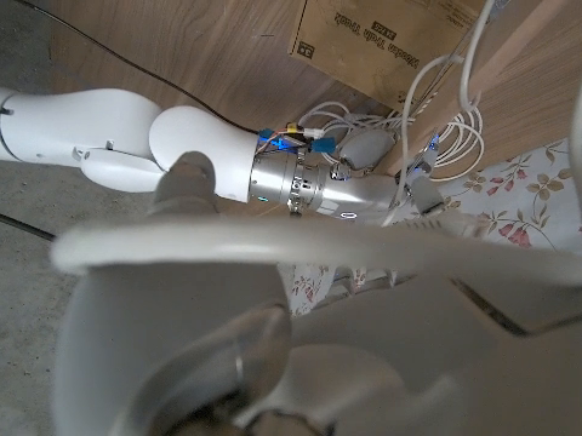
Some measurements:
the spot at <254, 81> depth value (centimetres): 51.0
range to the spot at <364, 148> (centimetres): 29.9
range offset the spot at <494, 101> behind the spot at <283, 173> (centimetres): 10.2
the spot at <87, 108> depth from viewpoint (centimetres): 29.5
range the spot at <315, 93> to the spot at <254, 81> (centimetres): 11.5
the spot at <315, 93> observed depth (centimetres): 49.3
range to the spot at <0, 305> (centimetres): 63.2
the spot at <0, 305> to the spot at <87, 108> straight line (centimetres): 58.6
